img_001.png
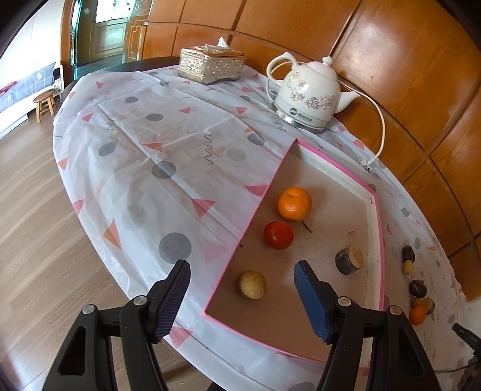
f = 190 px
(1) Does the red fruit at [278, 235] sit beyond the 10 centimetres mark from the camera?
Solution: Yep.
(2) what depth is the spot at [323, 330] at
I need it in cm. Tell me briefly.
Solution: Approximately 5.9 centimetres.
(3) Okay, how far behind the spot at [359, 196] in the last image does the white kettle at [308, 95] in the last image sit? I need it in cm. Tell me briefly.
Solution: The gap is 5.1 centimetres.
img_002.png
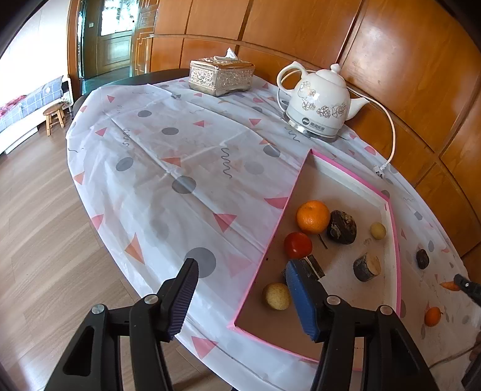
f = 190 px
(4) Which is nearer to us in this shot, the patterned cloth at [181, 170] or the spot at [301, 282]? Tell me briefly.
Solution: I'd say the spot at [301, 282].
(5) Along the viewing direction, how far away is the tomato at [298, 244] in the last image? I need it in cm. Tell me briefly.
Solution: 17.8 centimetres from the camera.
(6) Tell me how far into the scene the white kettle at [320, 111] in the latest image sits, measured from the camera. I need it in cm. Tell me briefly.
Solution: The white kettle at [320, 111] in the latest image sits about 37.0 centimetres away.
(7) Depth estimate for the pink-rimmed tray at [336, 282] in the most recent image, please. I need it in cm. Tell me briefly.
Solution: The camera is 17.8 centimetres from the pink-rimmed tray at [336, 282] in the most recent image.
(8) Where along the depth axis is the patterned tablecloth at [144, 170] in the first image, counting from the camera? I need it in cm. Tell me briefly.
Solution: Roughly 20.8 centimetres.
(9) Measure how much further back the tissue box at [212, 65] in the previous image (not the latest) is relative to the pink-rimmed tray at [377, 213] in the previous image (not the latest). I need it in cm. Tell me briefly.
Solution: The tissue box at [212, 65] in the previous image (not the latest) is farther by 15.5 centimetres.
